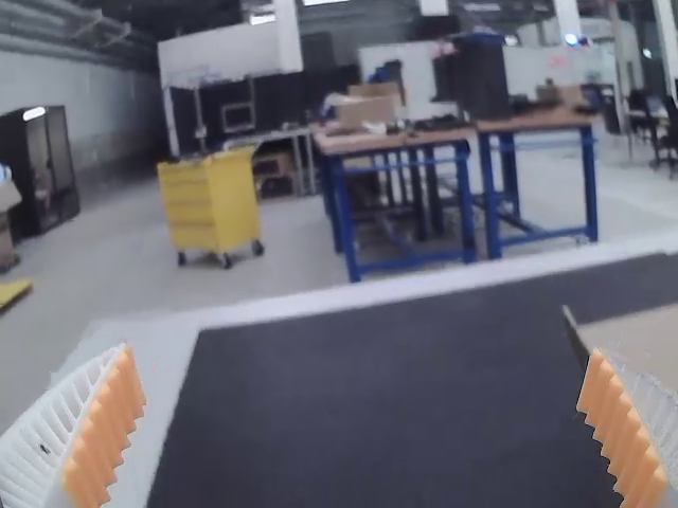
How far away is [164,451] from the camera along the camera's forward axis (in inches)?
24.08

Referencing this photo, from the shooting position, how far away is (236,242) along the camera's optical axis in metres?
4.797

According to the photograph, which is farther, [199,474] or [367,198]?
[367,198]

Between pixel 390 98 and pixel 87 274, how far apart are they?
3335 mm

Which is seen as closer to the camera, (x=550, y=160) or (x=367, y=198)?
(x=367, y=198)

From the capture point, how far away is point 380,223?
17.074 ft

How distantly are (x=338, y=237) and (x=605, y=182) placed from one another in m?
3.410

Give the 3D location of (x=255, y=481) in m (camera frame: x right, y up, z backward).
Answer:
(-0.111, -0.220, -0.550)

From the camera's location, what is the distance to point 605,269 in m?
1.050

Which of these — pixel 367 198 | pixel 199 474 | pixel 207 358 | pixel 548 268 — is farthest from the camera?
pixel 367 198

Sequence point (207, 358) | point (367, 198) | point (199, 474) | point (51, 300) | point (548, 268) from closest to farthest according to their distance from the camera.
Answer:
1. point (199, 474)
2. point (207, 358)
3. point (548, 268)
4. point (51, 300)
5. point (367, 198)

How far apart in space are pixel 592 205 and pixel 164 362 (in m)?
3.221

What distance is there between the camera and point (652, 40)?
687.5 cm

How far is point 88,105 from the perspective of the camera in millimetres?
7935

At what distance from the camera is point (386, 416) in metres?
0.653

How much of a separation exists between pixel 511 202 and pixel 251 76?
4.736 metres

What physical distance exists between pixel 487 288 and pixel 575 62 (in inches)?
313.13

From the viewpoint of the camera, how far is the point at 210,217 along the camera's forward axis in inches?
180.74

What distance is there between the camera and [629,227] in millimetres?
4390

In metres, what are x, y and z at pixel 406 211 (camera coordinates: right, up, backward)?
(0.350, 0.459, -5.009)

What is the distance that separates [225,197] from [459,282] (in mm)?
3832

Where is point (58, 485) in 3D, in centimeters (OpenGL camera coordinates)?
(-5.5, -4.0, -8.3)
